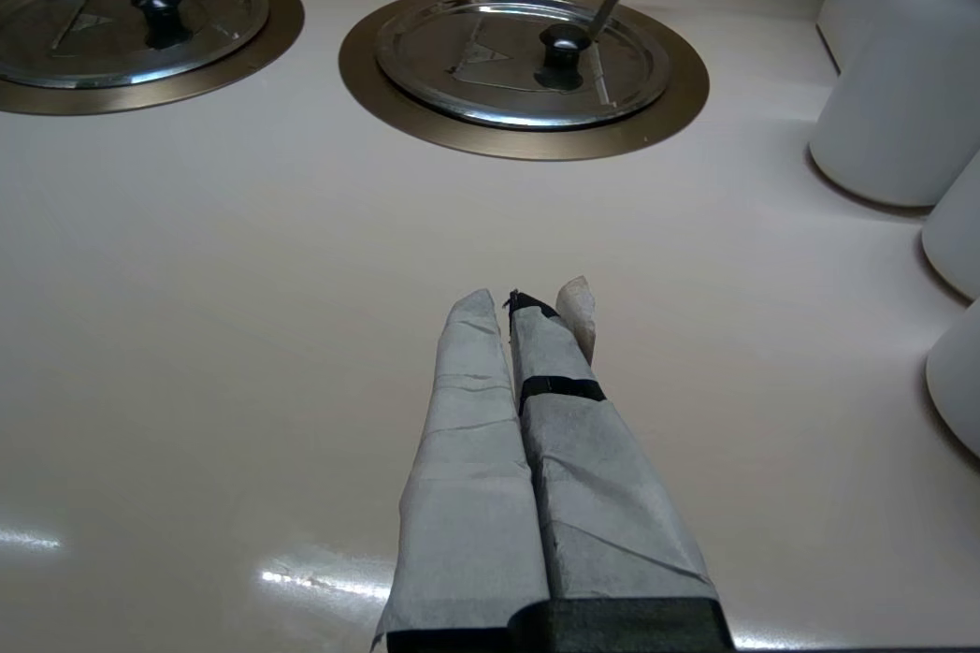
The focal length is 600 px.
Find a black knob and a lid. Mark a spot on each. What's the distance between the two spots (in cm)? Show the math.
Black knob: pixel (566, 39), depth ≈ 48.5 cm
Lid: pixel (499, 61), depth ≈ 48.5 cm
Difference across the image ≈ 5.7 cm
Depth difference = 48.5 - 48.5 = 0.0 cm
Total distance = √(difference across the image² + depth difference²) = √(5.7² + 0.0²) = 5.7 cm
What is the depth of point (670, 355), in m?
0.306
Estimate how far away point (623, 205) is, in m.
0.381
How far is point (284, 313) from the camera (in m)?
0.305
